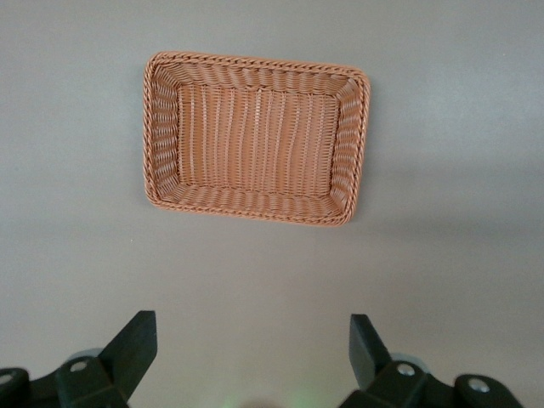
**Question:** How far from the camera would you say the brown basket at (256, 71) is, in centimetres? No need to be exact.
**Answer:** Approximately 50 cm.

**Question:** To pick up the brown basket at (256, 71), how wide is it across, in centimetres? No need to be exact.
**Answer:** I'd say 24 cm.

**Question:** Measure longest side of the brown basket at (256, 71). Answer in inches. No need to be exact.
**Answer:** It's 14 in long.

